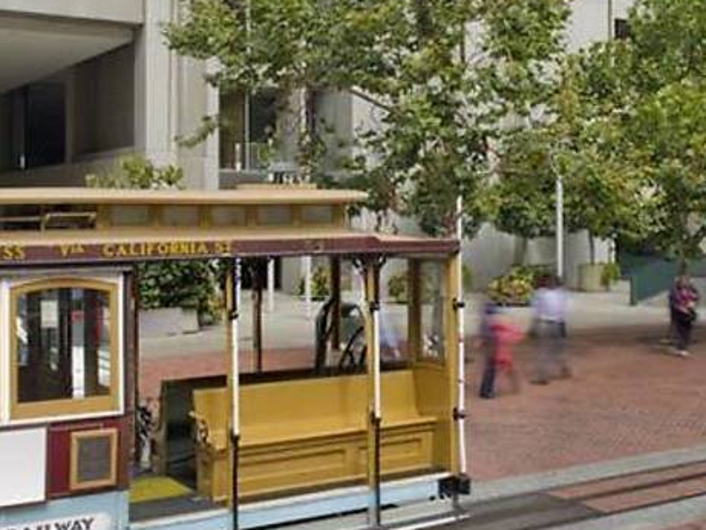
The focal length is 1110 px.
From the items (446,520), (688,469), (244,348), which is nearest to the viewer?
(446,520)

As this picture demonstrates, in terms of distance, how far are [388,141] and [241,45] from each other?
2.86 metres

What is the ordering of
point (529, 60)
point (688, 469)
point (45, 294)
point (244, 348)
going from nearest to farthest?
point (45, 294) < point (688, 469) < point (244, 348) < point (529, 60)

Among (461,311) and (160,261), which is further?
(461,311)

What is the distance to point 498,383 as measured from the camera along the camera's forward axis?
1705 cm

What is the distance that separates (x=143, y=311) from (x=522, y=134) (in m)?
8.38

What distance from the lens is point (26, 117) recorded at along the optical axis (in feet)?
123

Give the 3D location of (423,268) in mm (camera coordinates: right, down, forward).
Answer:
(570, 31, 9002)

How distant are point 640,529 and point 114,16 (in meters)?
20.9

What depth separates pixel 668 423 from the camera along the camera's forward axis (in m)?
14.2

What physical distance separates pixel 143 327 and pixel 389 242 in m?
14.5

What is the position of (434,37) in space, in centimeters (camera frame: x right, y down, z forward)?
(127, -357, 1734)

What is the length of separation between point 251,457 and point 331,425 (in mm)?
728

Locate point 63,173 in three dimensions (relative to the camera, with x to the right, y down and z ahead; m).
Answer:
(-8.58, -2.71, 33.41)

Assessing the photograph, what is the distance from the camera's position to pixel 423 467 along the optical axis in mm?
8695

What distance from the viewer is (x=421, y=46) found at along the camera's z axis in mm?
17429

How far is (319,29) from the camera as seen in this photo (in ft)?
57.1

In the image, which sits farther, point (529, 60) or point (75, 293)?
point (529, 60)

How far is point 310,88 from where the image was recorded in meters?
18.5

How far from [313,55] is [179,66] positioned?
38.1ft

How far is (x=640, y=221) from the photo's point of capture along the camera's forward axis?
19888 mm

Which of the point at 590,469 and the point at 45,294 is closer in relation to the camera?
the point at 45,294

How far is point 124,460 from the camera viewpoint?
24.3 ft
